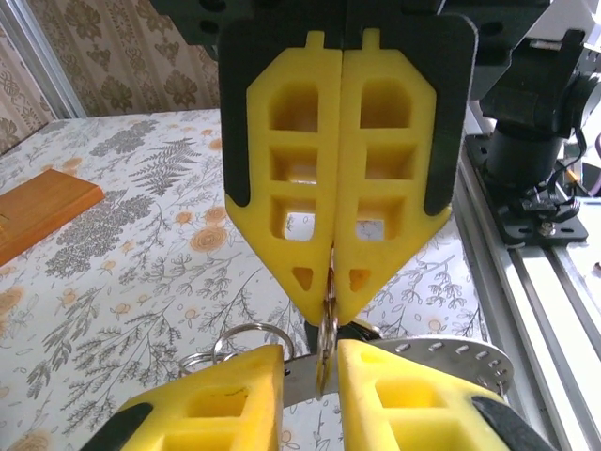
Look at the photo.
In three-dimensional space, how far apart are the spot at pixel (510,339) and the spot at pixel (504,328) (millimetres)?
About 10 millimetres.
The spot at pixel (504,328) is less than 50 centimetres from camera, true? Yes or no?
Yes.
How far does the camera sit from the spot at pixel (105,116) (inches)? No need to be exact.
About 30 inches.
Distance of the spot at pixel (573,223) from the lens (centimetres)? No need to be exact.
About 33 centimetres.
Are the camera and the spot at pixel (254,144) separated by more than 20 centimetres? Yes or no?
No.
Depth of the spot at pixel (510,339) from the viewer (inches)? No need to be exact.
About 11 inches.
